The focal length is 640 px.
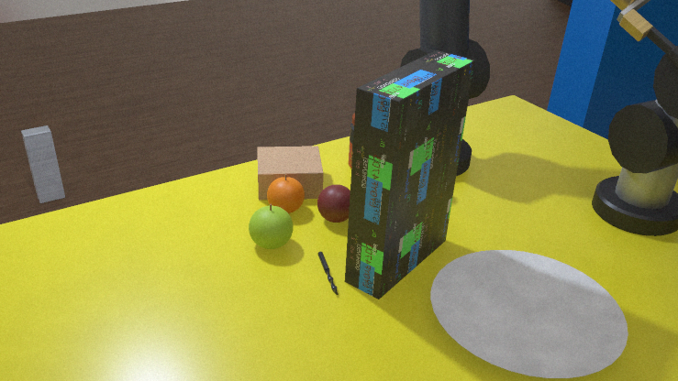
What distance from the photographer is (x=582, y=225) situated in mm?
1053

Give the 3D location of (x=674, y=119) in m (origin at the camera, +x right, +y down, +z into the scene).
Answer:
(0.487, -0.103, 0.951)

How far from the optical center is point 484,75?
111.5 centimetres

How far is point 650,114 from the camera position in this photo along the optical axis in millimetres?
962

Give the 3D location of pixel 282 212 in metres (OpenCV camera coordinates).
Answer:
(-0.084, 0.033, 0.942)

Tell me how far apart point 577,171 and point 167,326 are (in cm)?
80.1

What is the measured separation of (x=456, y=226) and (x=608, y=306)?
0.26 meters

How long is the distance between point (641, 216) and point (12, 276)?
37.12 inches

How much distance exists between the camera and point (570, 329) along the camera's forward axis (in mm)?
835

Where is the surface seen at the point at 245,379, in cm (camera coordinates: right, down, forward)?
(-10.9, 22.1, 74.0)

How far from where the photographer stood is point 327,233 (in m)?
1.00

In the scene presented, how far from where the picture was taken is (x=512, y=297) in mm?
885

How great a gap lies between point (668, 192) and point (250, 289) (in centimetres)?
67.1

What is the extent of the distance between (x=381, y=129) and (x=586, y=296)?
38.2 cm

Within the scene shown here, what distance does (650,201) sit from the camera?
3.392 feet

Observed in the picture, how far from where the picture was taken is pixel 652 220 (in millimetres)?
1018

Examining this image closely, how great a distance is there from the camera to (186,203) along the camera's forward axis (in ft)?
3.47

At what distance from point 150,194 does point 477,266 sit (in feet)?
1.80
